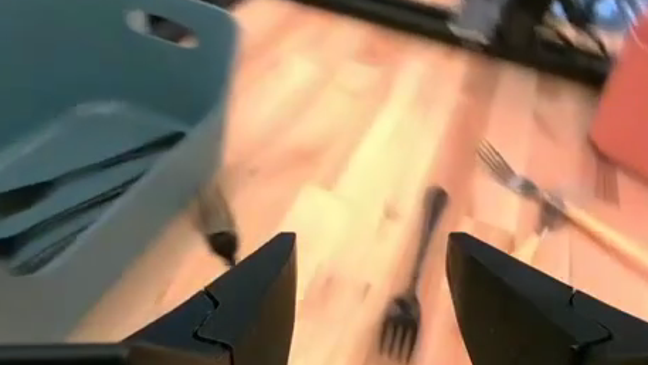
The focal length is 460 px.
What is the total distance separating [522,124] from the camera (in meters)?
0.482

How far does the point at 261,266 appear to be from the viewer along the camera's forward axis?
86 millimetres

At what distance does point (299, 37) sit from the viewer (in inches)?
22.36

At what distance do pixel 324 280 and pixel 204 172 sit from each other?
122 mm

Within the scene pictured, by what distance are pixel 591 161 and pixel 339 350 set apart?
32.9 cm

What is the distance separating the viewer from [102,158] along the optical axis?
0.377 meters

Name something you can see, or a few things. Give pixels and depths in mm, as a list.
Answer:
- dark fork [401,316]: 307 mm

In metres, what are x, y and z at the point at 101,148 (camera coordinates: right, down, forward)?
(-0.186, -0.029, 0.385)

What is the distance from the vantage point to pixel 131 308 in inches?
11.47

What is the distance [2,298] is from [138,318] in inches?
3.65

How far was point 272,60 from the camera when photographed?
523mm

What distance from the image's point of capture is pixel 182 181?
1.037 feet

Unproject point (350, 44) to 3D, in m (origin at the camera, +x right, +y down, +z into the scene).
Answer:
(0.034, -0.171, 0.566)

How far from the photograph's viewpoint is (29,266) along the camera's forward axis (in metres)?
0.298

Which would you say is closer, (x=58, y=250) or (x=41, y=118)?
(x=58, y=250)

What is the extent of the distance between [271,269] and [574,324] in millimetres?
50

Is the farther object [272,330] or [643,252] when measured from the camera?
[643,252]

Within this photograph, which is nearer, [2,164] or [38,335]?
[38,335]
